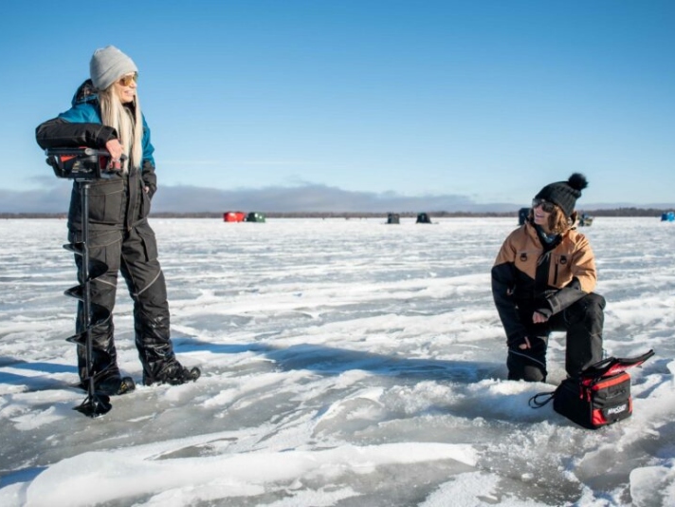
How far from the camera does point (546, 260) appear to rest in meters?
2.97

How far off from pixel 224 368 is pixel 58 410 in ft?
3.20

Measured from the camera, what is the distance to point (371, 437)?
2.30 m

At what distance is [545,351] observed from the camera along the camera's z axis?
301cm

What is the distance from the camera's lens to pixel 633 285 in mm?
6759

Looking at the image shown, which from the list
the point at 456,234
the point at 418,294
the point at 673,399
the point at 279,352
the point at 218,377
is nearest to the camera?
the point at 673,399

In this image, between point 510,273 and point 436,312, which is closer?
point 510,273

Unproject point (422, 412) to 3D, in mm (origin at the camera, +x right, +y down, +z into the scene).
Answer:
(403, 753, 2576)

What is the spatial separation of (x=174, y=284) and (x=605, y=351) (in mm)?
5421

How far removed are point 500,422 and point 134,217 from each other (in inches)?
82.1

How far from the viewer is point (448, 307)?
550 centimetres

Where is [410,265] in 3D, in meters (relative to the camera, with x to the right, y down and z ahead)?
(1.29, 0.21, 9.63)

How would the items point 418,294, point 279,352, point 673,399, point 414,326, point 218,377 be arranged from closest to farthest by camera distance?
point 673,399
point 218,377
point 279,352
point 414,326
point 418,294

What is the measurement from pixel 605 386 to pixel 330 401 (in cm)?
128

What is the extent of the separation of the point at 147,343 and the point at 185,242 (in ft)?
47.6

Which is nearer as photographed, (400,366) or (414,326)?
(400,366)

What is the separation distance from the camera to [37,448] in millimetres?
2238

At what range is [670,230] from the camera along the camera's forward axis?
2625 cm

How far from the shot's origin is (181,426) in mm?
2451

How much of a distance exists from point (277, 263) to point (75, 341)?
24.6 feet

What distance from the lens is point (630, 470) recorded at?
6.53ft

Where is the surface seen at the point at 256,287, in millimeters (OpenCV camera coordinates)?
(-1032, 430, 6955)

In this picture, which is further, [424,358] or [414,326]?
[414,326]
